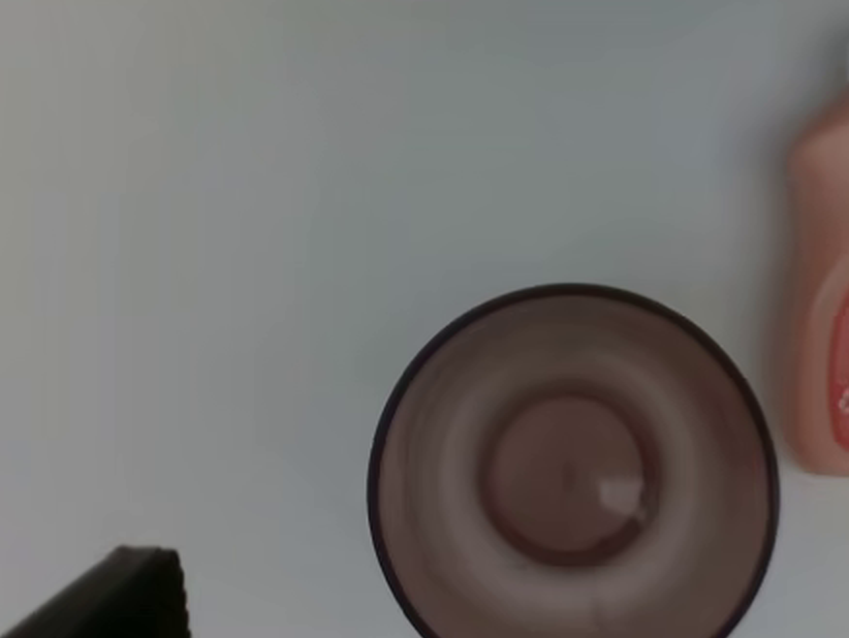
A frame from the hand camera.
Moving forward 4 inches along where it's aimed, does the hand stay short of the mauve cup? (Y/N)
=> Y.
